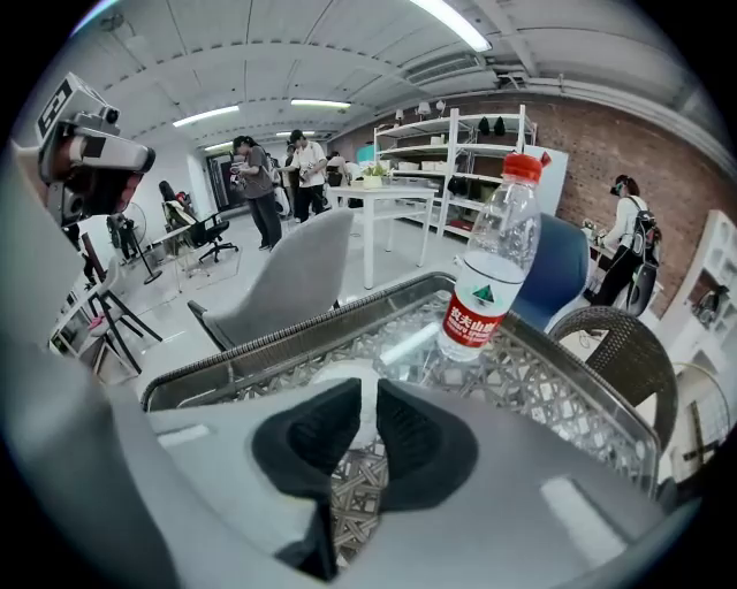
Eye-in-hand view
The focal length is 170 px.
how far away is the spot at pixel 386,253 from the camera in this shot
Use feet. 7.1 ft
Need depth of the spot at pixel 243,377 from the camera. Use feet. 0.7 ft
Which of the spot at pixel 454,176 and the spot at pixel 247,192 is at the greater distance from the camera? the spot at pixel 454,176
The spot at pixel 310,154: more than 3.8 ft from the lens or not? yep
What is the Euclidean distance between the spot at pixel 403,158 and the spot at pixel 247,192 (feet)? 11.3 ft
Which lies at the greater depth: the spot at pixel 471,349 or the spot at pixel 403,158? the spot at pixel 403,158
